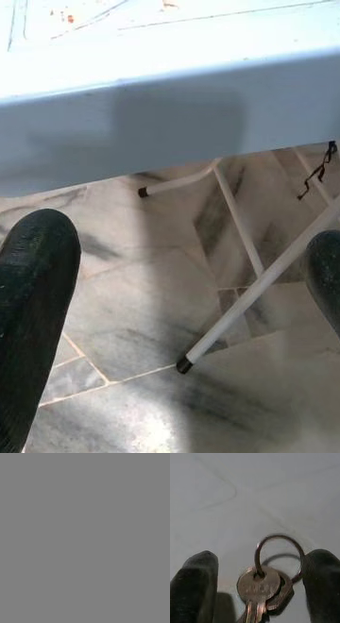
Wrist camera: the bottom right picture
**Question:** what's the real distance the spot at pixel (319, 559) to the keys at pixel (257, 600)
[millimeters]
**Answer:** 33 millimeters

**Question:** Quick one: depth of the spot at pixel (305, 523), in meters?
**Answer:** 0.153 meters

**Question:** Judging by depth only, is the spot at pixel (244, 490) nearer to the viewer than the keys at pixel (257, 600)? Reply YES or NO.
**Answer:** NO

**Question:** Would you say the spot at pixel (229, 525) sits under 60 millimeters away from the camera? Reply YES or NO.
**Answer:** NO

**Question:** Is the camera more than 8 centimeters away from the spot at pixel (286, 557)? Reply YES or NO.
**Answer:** YES

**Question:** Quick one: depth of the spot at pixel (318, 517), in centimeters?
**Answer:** 15.6 centimeters

